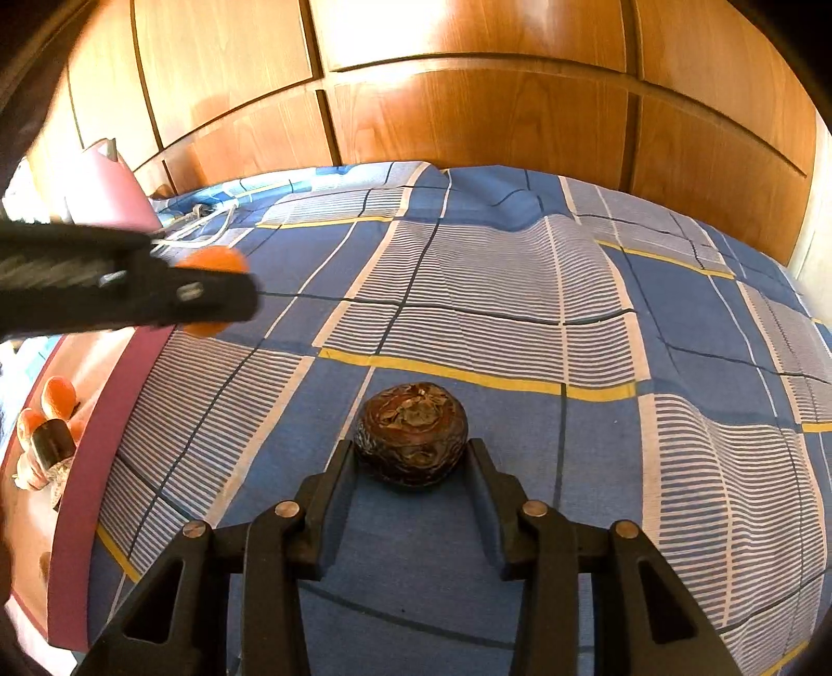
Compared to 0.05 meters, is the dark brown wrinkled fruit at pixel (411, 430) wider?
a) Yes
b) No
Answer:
b
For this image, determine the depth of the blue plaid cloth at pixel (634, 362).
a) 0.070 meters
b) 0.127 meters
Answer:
b
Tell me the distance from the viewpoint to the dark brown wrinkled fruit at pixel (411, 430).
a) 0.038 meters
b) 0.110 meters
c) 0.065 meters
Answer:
b
